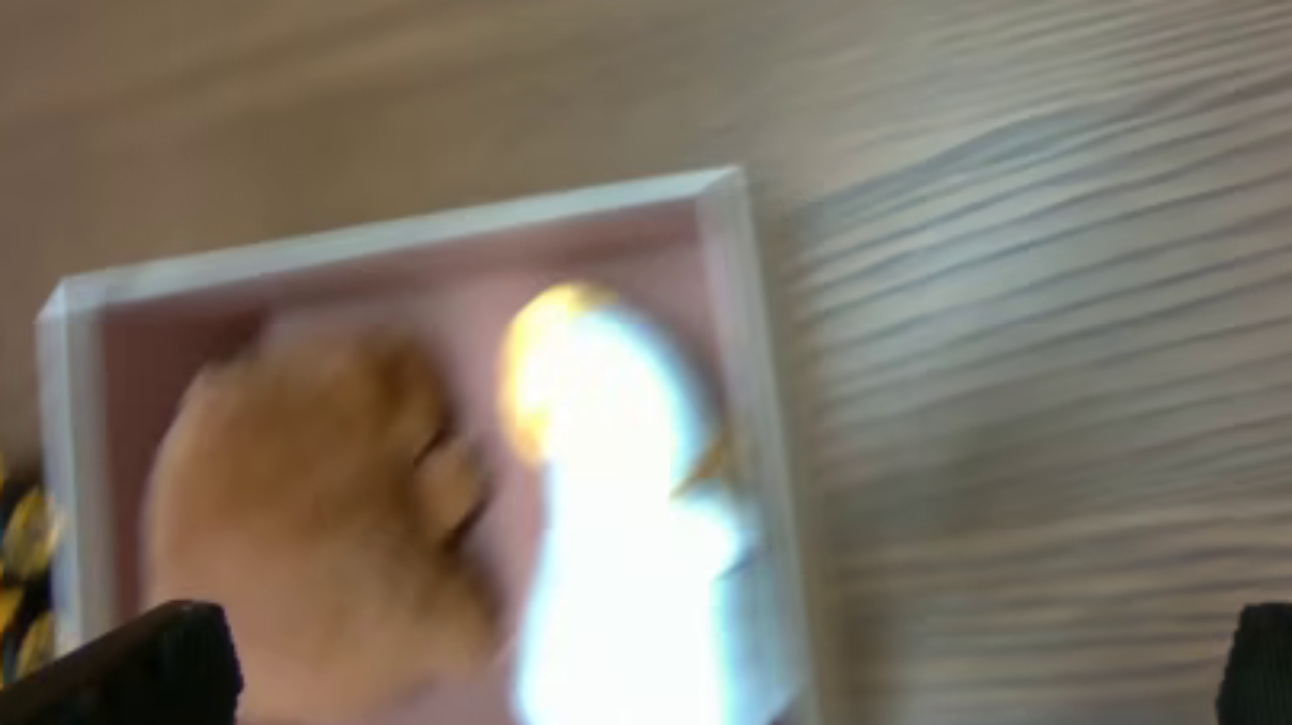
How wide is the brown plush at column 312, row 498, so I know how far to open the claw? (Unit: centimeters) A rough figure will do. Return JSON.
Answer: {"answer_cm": 9}
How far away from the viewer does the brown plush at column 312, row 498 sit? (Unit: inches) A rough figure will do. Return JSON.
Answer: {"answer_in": 11}
